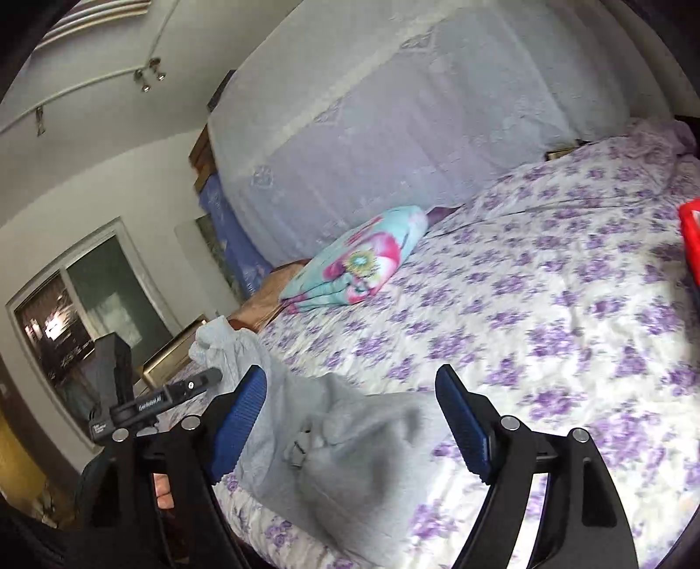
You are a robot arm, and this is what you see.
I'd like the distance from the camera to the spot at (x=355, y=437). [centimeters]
25
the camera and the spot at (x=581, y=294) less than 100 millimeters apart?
no
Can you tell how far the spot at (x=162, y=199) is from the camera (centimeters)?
157
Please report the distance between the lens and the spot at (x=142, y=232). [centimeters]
146
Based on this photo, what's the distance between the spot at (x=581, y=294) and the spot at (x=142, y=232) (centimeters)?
222
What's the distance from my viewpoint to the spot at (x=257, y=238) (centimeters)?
138
